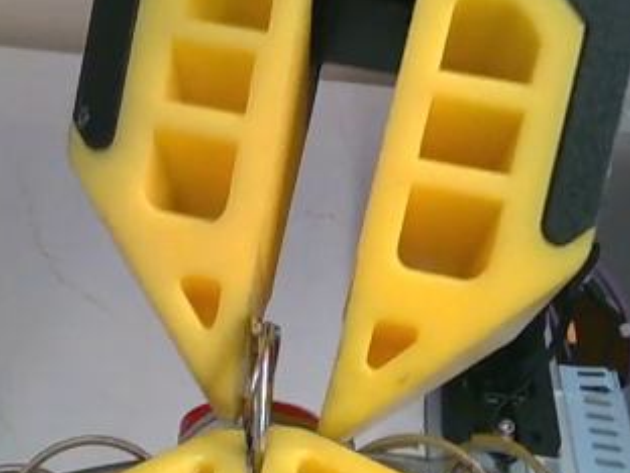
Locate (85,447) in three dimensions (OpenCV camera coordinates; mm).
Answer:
(-140, 128, 482)

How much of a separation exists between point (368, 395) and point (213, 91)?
0.043 metres

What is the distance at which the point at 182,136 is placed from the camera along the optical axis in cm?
9.9

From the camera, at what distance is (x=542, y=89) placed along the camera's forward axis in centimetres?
9.5

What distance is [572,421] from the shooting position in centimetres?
53.2

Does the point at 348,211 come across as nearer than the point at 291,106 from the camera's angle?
No

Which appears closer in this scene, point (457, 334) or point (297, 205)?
point (457, 334)

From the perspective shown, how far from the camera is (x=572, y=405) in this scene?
0.541 meters

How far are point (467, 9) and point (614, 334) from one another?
52.8cm

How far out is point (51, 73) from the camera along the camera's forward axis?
0.754m

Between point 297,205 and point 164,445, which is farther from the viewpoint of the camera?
point 297,205

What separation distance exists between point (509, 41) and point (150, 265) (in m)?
0.053

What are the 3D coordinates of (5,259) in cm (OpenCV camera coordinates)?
(-23.3, 1.8, 58.2)

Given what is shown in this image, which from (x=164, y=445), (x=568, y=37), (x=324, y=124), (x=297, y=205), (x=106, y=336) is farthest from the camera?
(x=324, y=124)

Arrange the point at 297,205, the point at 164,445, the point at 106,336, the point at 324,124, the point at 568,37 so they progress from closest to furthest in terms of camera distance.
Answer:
1. the point at 568,37
2. the point at 164,445
3. the point at 106,336
4. the point at 297,205
5. the point at 324,124

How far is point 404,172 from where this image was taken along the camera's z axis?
9.6 centimetres

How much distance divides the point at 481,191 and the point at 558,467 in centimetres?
45.5

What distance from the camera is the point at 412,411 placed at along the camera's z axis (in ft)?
1.740

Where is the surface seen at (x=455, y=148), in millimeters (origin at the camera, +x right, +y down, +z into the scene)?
(18, -11, 101)

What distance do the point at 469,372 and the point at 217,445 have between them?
0.469 meters

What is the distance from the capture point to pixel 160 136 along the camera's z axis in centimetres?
9.9

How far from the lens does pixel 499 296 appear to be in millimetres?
96
